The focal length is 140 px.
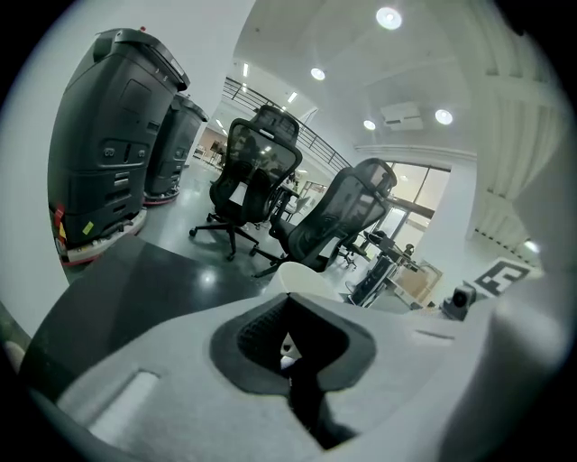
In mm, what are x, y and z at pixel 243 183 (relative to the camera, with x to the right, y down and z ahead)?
(-303, -306, 880)

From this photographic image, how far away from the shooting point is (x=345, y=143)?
5.237m

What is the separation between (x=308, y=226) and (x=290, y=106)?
6.358m

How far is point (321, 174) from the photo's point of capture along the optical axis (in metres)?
5.468

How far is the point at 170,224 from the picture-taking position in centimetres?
95.7

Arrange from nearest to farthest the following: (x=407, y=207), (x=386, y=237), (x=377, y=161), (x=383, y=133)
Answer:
1. (x=377, y=161)
2. (x=386, y=237)
3. (x=407, y=207)
4. (x=383, y=133)

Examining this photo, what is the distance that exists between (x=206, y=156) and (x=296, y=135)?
20.138ft

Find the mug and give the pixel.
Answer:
[308,278]

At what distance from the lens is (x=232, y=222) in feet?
3.276

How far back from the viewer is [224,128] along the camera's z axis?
457.6 cm

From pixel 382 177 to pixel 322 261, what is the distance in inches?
25.19

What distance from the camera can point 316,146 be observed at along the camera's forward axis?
17.005ft

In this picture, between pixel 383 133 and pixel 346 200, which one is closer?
pixel 346 200

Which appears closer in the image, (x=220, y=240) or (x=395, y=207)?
(x=220, y=240)

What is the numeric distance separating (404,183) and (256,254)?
5.981 meters

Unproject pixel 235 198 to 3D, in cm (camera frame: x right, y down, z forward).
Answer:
(-36.8, -20.6, 90.7)

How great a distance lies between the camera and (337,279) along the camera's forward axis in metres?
1.970

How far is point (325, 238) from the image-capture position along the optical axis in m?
0.835
